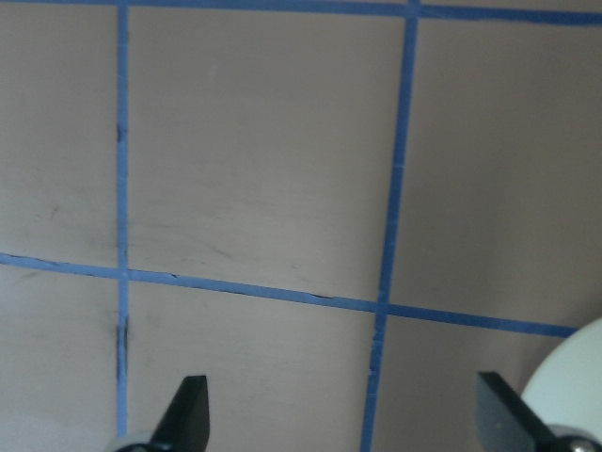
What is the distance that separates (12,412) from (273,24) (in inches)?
18.57

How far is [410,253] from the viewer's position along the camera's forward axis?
0.365m

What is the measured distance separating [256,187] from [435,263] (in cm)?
16.4

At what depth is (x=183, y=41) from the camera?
36.5 cm

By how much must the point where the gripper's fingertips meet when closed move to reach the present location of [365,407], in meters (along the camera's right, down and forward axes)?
(0.043, 0.106, 0.233)

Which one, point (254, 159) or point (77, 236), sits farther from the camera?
point (77, 236)

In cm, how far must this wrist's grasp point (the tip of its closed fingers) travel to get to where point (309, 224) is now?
22.2

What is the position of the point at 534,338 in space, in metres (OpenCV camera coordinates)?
(0.189, 0.093, 0.358)

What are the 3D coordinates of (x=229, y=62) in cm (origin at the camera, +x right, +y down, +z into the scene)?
(-6.3, -13.5, 36.1)

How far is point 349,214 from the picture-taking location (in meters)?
0.367

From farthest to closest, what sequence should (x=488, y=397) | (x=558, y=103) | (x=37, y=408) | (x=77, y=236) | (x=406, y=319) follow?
(x=37, y=408) → (x=77, y=236) → (x=406, y=319) → (x=558, y=103) → (x=488, y=397)

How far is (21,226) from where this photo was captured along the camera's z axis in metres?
0.418

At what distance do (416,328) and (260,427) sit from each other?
177 millimetres

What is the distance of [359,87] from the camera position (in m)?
0.349

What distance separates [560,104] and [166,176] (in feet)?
1.065

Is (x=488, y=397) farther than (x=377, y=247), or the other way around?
(x=377, y=247)

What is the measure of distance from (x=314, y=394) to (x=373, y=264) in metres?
0.135

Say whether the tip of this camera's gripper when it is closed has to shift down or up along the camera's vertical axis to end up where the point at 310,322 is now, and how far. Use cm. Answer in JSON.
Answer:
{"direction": "down", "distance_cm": 2.8}

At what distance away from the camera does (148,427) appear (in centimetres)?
43.4

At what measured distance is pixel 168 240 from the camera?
15.61 inches

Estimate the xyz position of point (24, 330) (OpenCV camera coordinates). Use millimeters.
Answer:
(-283, 106, 437)

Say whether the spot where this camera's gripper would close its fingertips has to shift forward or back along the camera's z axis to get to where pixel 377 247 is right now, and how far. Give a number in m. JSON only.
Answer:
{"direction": "forward", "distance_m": 0.208}

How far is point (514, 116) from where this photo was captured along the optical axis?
13.18 inches

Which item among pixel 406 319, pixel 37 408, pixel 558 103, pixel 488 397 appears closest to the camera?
pixel 488 397

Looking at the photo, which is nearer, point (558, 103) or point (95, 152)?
point (558, 103)

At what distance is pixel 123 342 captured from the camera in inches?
16.57

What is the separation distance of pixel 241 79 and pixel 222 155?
65mm
